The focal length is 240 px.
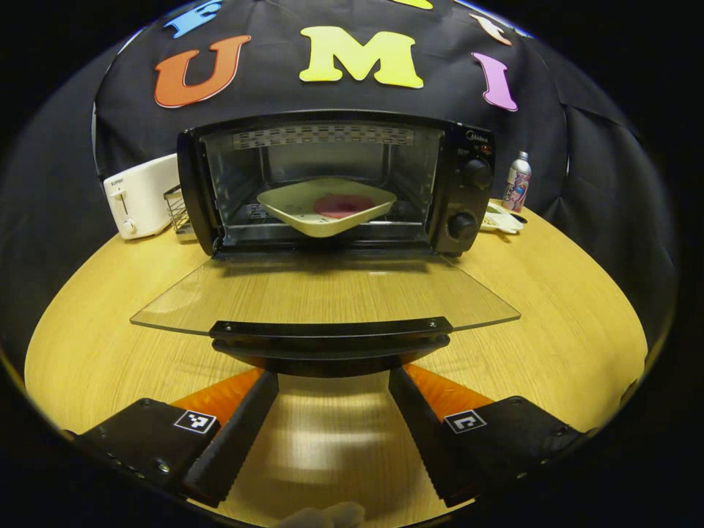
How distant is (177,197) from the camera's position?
0.255m

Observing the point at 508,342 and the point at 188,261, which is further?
the point at 188,261

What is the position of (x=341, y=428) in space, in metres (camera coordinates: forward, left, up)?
(0.118, 0.005, -0.123)

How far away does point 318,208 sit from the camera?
0.254 meters

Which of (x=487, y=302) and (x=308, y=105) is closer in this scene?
(x=487, y=302)

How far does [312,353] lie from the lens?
0.324 ft

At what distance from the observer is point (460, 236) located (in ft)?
0.777

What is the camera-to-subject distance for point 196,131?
15.0cm

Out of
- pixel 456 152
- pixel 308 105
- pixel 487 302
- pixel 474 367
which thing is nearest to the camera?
pixel 474 367

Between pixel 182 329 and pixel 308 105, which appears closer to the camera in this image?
pixel 182 329

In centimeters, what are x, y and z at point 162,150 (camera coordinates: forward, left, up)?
(40.4, 50.5, 35.8)

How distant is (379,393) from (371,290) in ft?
0.382

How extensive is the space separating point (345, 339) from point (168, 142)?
70.1 centimetres

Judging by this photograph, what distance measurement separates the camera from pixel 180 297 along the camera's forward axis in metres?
0.208

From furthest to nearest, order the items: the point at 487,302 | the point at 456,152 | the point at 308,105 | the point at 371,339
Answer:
the point at 308,105 > the point at 487,302 > the point at 456,152 > the point at 371,339

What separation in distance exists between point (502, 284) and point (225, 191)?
358 millimetres

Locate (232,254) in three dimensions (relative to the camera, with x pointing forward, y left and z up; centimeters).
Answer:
(24.5, 13.7, 1.4)

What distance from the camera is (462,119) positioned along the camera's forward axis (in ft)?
1.592

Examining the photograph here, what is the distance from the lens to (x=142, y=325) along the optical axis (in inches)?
6.56

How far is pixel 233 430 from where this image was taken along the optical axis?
0.203 ft

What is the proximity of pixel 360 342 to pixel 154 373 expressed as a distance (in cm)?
19.1

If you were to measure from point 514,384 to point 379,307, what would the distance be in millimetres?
154

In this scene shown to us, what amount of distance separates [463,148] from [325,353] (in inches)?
8.87
